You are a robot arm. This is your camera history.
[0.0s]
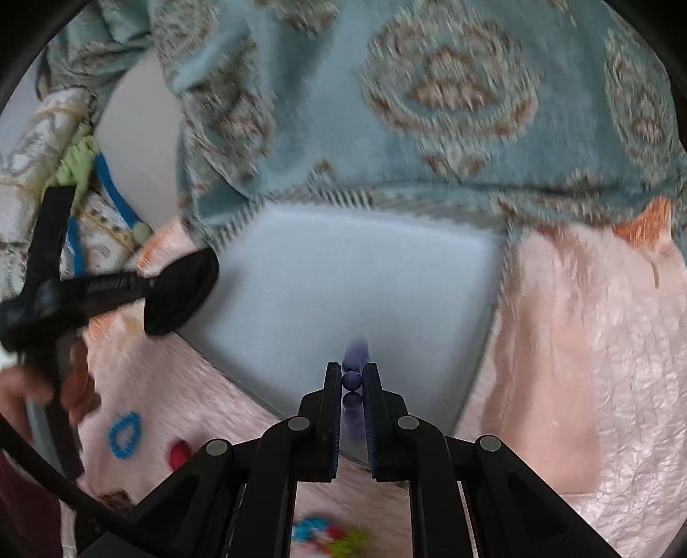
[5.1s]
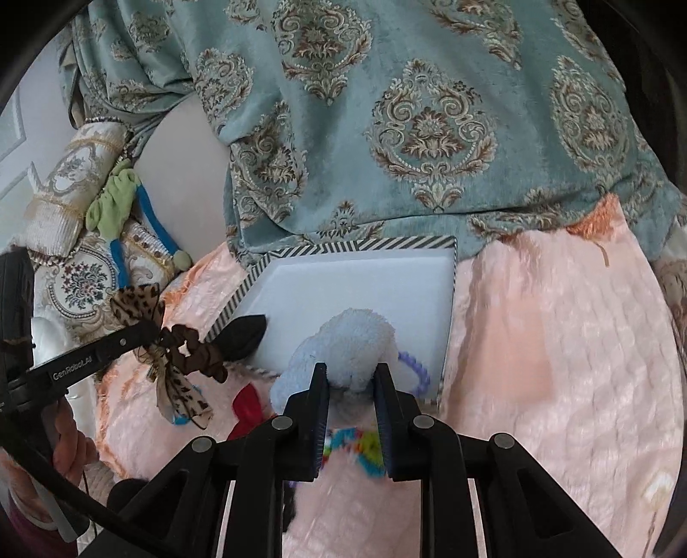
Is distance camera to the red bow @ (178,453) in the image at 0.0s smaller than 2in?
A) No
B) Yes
A)
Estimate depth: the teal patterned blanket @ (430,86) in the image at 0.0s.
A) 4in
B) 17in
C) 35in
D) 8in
D)
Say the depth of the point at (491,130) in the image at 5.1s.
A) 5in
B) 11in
B)
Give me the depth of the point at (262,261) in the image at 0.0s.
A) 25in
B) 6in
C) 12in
C)
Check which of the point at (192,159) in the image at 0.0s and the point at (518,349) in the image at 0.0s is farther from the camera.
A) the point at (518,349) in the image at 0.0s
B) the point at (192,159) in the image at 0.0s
B)
